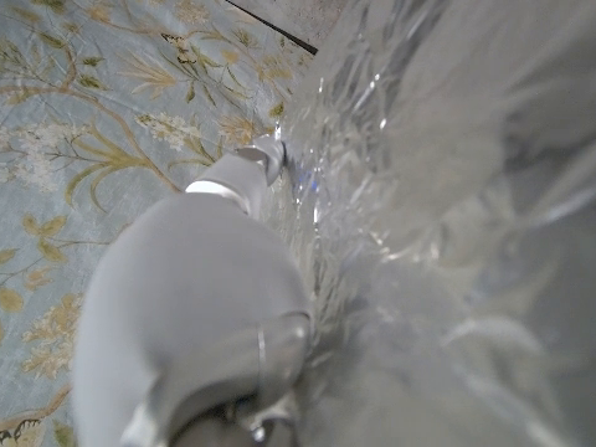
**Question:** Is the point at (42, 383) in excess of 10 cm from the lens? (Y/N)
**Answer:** Y

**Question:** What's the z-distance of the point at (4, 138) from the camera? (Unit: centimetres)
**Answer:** 41.3 cm

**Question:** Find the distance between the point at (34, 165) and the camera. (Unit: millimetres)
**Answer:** 413 mm

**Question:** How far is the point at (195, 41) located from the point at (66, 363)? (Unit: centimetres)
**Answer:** 63.0 cm

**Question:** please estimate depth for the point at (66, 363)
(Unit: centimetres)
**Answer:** 34.3 cm

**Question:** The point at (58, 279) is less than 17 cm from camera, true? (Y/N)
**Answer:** N

